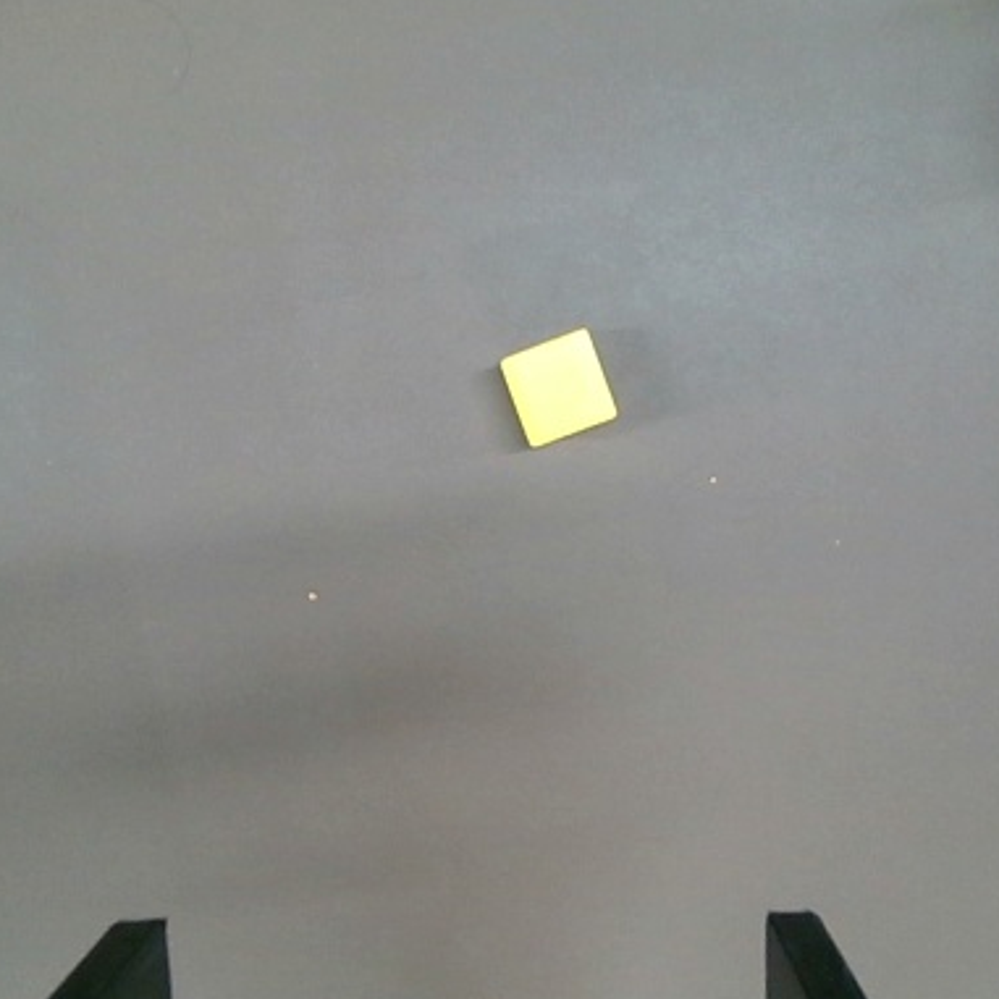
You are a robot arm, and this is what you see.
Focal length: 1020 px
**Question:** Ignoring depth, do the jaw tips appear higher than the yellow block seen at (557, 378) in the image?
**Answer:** no

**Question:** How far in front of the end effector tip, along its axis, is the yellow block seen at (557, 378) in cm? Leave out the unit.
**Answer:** 37.9

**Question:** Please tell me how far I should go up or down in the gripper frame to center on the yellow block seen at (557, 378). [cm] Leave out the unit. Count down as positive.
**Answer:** -11.3

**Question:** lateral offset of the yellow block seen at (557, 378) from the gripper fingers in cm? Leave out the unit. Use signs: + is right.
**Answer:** 2.5

